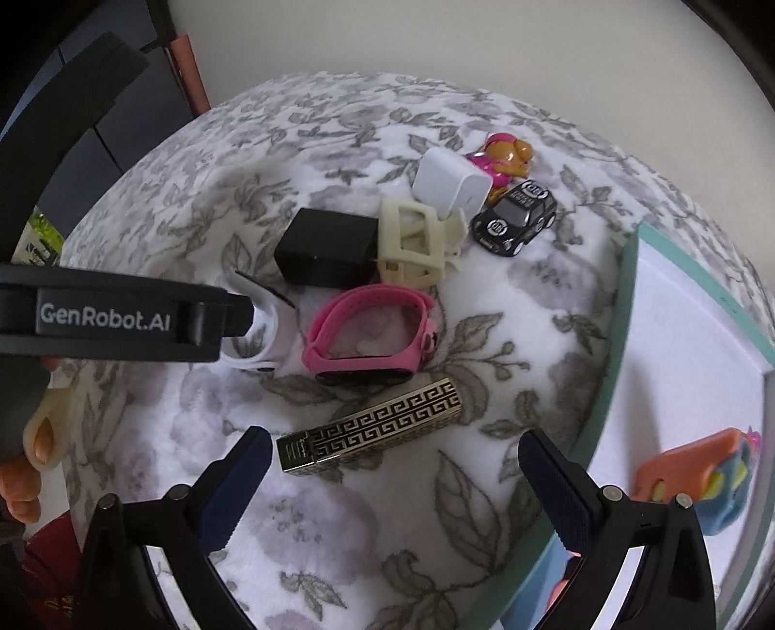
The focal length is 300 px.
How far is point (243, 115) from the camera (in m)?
0.357
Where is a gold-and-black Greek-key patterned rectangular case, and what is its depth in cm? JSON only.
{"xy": [373, 432], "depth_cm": 11.4}
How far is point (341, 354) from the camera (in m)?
0.151
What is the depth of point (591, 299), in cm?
15.4
